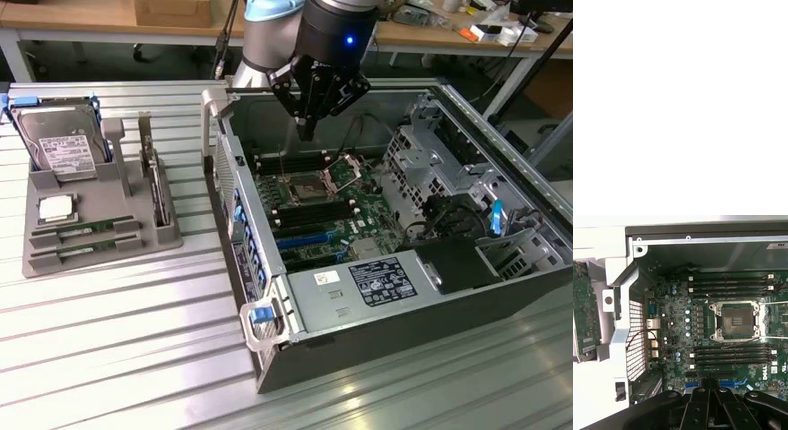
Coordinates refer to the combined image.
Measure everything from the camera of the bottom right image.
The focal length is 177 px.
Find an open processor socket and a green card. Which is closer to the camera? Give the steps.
Open processor socket: pixel (734, 321), depth ≈ 32.8 cm
Green card: pixel (581, 314), depth ≈ 28.1 cm
Comparison: 28.1 < 32.8
Closer: green card
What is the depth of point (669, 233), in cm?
17.8
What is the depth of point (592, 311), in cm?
30.9
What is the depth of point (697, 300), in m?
0.328
